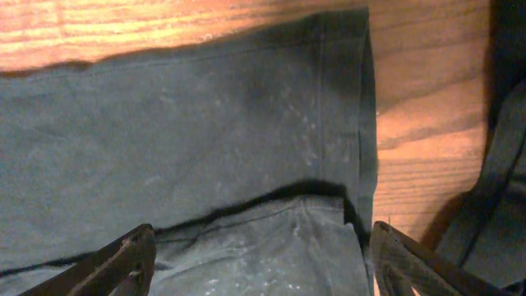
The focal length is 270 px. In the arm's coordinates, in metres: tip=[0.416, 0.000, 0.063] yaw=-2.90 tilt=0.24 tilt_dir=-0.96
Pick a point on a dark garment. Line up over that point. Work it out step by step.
Dark garment: at (158, 136)
Going straight down, the gripper lands at: (271, 178)
Error right in the image ≈ -0.072 m
Error up in the image ≈ 0.026 m
Image right, in the arm's axes = (cos(yaw), sin(yaw)) = (cos(-2.90), sin(-2.90)) = (-0.971, -0.239)
Image up, in the arm's axes = (-sin(yaw), cos(yaw)) = (0.239, -0.971)
Move = error right × image right + error up × image up = -0.072 × (-0.971, -0.239) + 0.026 × (0.239, -0.971) = (0.076, -0.008) m
New position = tip + move = (0.416, 0.000) + (0.076, -0.008) = (0.492, -0.008) m
Length of the move = √(0.076² + (-0.008)²) = 0.076 m
Lined up before the move (within 0.02 m)? 0.076 ≥ 0.02, so no
